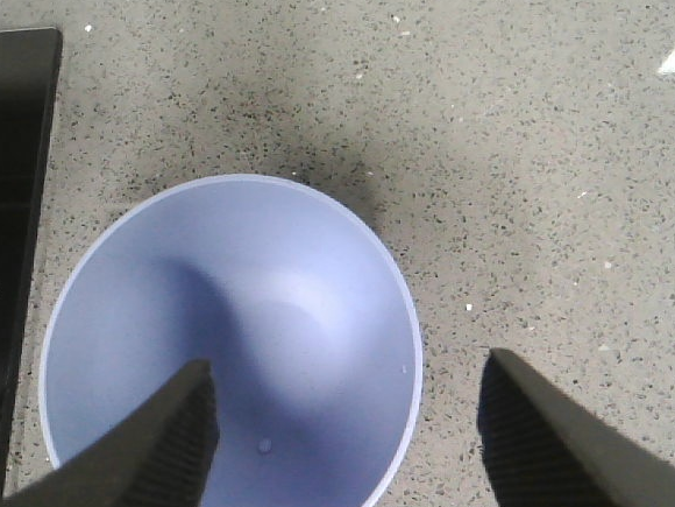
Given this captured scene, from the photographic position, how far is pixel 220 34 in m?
0.346

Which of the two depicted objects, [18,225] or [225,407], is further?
[18,225]

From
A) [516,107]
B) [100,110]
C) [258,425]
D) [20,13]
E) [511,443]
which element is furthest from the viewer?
[20,13]

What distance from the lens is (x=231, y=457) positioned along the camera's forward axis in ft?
0.840

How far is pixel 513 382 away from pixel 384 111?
0.245 m

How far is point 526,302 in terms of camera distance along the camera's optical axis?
0.936 ft

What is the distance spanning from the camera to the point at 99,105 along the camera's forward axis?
0.343 meters

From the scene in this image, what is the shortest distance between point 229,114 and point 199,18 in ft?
0.230

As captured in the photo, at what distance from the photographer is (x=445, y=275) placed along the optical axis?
0.293m

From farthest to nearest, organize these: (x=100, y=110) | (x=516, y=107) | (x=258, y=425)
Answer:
(x=100, y=110)
(x=516, y=107)
(x=258, y=425)

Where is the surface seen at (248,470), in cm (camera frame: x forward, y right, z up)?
(25.0, -3.8, -9.3)

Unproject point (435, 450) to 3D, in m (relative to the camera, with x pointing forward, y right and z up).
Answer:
(0.274, 0.047, -0.094)

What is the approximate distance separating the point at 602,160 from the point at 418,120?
0.326 feet

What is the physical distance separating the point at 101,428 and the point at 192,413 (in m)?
0.166

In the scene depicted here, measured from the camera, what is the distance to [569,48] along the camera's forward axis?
12.46 inches

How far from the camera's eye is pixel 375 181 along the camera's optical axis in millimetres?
310

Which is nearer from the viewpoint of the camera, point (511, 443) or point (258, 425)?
point (511, 443)

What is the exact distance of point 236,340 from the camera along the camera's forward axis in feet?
0.952

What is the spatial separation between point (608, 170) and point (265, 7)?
8.65 inches

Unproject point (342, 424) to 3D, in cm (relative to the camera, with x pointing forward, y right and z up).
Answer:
(25.3, 0.2, -7.5)

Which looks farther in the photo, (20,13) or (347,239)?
(20,13)

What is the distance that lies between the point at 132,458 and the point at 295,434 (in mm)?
195

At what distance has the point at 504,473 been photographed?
102 mm
